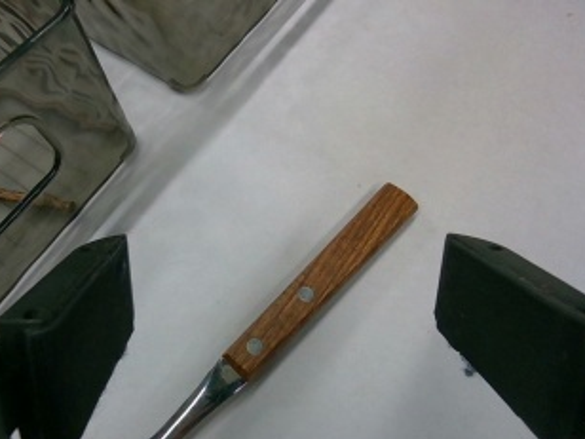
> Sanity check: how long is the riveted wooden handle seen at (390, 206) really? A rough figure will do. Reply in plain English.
That's around 0.10 metres.
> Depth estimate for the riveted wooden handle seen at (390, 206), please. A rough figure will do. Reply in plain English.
Approximately 0.17 metres.
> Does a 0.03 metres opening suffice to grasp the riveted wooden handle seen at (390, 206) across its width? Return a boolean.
True
